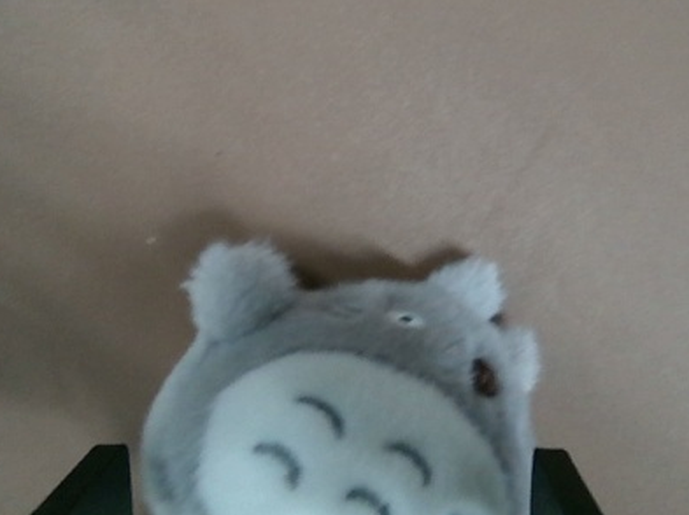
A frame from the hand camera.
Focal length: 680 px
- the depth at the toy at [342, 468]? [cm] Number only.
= 14.9
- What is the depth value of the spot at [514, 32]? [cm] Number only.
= 17.9
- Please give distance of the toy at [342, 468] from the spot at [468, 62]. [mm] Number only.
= 108
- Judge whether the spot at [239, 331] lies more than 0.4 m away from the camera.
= no
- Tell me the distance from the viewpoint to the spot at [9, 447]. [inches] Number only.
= 7.2
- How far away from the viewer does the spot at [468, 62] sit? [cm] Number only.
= 17.9
